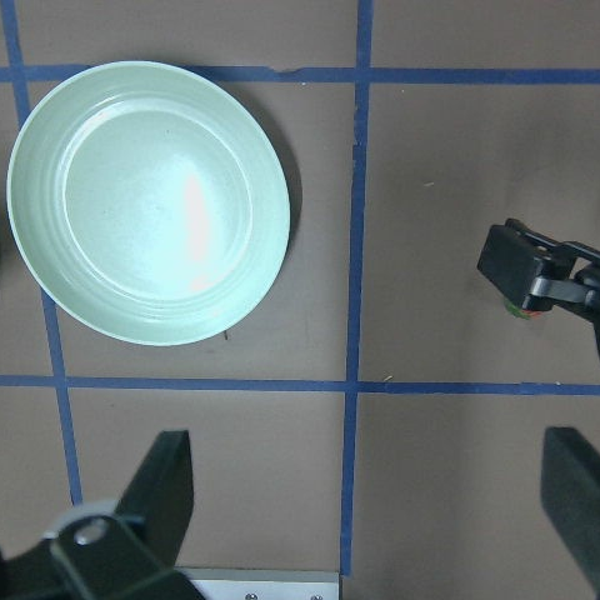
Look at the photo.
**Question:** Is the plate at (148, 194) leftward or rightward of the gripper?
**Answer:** left

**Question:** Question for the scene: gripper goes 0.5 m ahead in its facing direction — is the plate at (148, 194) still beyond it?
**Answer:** no

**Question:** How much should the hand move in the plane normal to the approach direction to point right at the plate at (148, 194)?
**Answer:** left 0.144 m and up 0.058 m

